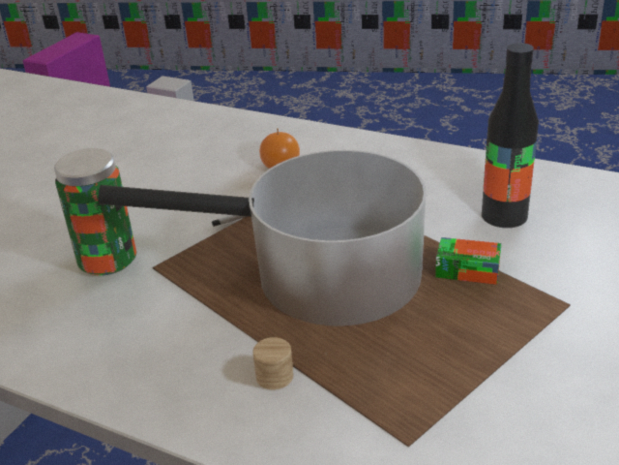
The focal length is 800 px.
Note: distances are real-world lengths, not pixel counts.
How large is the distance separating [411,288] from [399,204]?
12.0cm

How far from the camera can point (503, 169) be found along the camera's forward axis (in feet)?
3.243

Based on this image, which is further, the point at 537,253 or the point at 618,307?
the point at 537,253

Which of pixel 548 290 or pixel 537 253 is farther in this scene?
pixel 537 253

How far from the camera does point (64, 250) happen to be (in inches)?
41.33

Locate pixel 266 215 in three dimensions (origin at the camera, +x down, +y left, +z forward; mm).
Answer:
(-21, 52, 971)

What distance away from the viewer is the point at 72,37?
2.605 m

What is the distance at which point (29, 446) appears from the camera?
189.8 centimetres

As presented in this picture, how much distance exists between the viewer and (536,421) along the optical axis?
2.502 feet

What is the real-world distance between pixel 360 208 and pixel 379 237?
0.197m

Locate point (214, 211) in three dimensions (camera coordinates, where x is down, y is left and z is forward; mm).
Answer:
(-23, 107, 900)

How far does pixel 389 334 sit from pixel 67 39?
6.780 ft

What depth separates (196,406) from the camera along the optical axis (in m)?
0.804

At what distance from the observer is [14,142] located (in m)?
1.323

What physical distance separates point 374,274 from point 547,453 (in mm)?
248

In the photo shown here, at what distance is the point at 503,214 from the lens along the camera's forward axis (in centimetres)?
102.4

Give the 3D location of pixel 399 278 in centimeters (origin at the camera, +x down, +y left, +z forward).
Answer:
(5.1, -9.9, 88.1)

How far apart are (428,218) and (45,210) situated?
53.9 centimetres

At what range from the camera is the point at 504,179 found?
996 mm

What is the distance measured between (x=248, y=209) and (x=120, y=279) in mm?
206
